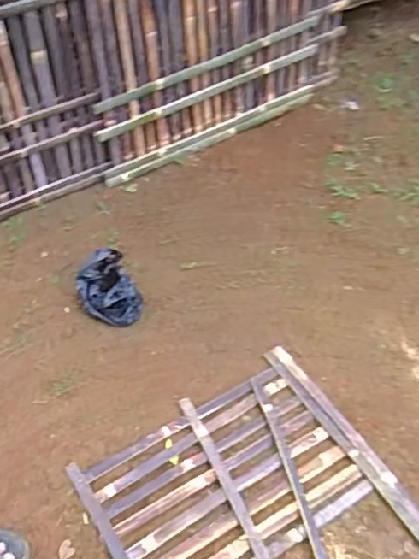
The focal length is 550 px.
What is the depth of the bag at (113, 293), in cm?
153.0
